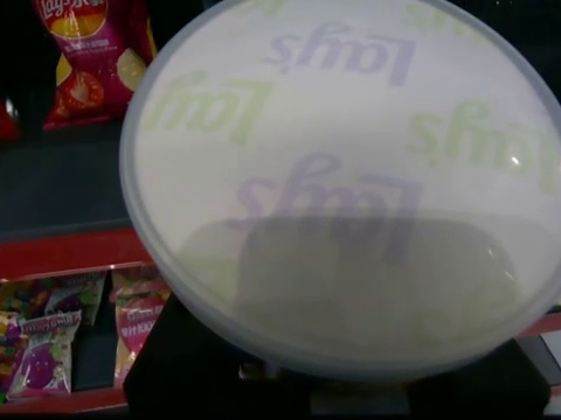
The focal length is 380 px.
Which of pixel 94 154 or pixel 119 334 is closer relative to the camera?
pixel 94 154

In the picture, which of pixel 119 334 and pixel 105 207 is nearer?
pixel 105 207

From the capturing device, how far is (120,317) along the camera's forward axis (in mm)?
694

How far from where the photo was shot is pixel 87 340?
2.299ft

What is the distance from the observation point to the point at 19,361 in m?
0.671

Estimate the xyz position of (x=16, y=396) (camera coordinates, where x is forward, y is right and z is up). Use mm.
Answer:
(637, -446, -316)

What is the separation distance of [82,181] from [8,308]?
0.507 m

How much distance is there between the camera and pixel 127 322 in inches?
27.13

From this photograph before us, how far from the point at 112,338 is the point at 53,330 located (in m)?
0.103

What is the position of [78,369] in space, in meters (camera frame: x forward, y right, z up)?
(0.669, -0.358, -0.284)

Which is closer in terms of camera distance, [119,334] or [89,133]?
[89,133]

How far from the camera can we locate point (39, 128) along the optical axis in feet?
1.555

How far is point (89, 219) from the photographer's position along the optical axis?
36.3 cm

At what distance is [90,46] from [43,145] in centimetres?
12.9

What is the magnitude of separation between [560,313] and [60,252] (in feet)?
2.855

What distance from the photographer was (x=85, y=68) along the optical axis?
43.2 cm

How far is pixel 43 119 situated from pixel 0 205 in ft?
0.500

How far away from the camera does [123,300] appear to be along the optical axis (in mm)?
717

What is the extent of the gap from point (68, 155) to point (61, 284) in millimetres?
449

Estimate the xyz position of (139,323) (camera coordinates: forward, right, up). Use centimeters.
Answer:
(68.6, -25.6, -20.8)

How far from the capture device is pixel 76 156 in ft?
1.418
